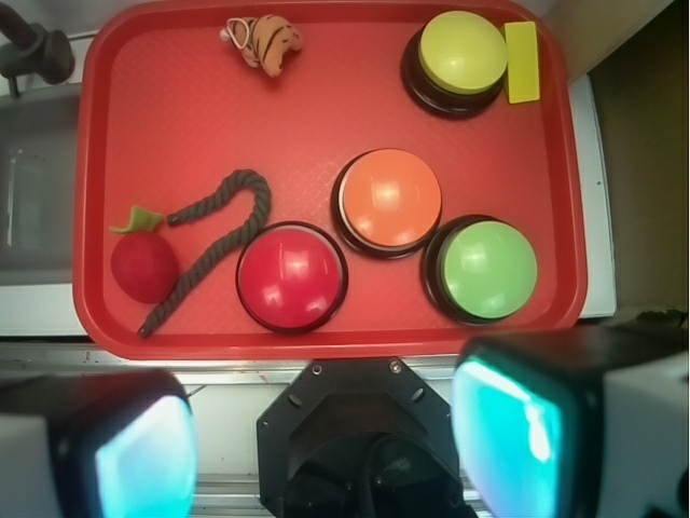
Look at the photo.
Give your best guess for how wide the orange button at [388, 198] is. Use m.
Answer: 0.075 metres
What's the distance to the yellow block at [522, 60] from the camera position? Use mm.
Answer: 292 millimetres
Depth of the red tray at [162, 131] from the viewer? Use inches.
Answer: 11.3 inches
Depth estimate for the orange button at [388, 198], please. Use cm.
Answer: 25.6 centimetres
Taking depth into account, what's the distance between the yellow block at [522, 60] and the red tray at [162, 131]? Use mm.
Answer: 312 millimetres
